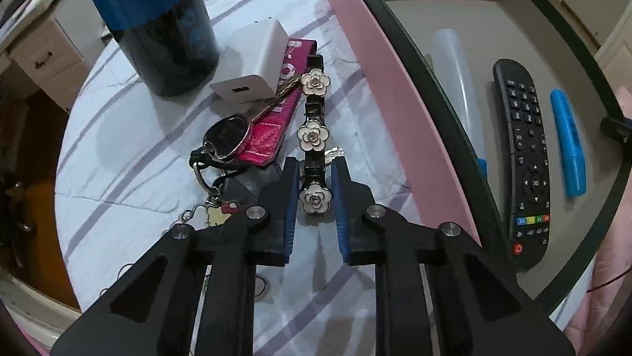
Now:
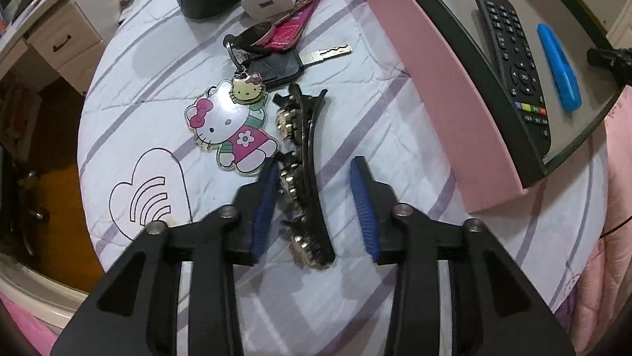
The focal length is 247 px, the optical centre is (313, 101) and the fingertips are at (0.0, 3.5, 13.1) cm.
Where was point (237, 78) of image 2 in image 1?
[212, 205]
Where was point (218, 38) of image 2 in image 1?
[185, 130]
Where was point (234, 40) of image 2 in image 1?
[200, 157]
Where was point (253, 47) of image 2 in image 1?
[225, 161]
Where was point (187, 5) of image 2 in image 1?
[147, 79]
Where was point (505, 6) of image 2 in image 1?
[525, 82]
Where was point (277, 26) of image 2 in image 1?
[255, 123]
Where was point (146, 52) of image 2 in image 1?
[110, 132]
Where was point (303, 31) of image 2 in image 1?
[287, 131]
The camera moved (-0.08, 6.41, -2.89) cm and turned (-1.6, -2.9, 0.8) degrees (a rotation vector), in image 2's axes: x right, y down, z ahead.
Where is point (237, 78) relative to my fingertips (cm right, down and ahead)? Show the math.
Same point in image 1: (212, 205)
Lens distortion: too large to triangulate
Depth by eye ≈ 14.7 cm
Right of the camera ≈ -4.7 cm
Down from the camera ≈ -1.4 cm
Offset = (right, down, depth) - fingertips = (-4.7, -1.4, 14.7) - (0.0, 3.5, 13.1) = (-4.7, -4.9, 1.6) cm
Would the fingertips close on that exact spot? no
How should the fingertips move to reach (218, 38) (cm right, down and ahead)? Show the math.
Same point in image 1: (185, 130)
Lens distortion: too large to triangulate
Depth by eye ≈ 17.6 cm
Right of the camera ≈ -7.3 cm
Down from the camera ≈ -4.8 cm
Offset = (right, down, depth) - fingertips = (-7.3, -4.8, 17.6) - (0.0, 3.5, 13.1) = (-7.3, -8.3, 4.5) cm
Would the fingertips close on that exact spot? no
